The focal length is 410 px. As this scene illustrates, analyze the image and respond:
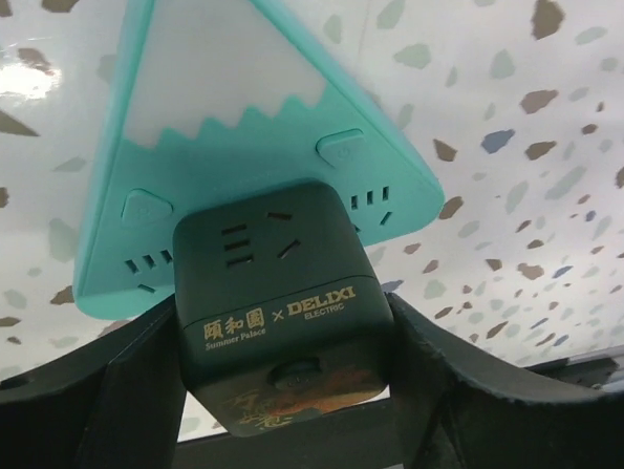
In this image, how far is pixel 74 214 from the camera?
0.16m

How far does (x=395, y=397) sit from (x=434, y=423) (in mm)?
38

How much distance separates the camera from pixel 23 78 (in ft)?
0.43

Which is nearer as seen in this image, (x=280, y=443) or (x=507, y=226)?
(x=507, y=226)

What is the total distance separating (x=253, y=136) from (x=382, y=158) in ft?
0.15

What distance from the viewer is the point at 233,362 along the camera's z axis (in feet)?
0.34

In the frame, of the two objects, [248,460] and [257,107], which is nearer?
[257,107]

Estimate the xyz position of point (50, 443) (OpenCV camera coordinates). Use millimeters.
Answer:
(-40, 32, 62)

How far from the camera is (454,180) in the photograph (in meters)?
0.21

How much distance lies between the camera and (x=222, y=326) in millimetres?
108

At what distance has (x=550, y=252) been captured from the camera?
0.28 m

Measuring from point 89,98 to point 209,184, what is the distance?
0.184 feet

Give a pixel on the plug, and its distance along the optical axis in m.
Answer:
(279, 281), 0.115 m

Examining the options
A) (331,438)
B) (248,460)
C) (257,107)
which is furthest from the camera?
(331,438)

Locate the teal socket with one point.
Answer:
(233, 177)

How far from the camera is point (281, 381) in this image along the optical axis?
109 mm

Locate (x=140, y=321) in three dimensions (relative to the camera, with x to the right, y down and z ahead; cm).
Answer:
(-4.7, 2.4, 11.1)

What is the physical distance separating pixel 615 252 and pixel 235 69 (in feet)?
1.07

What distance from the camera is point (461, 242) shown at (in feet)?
0.81
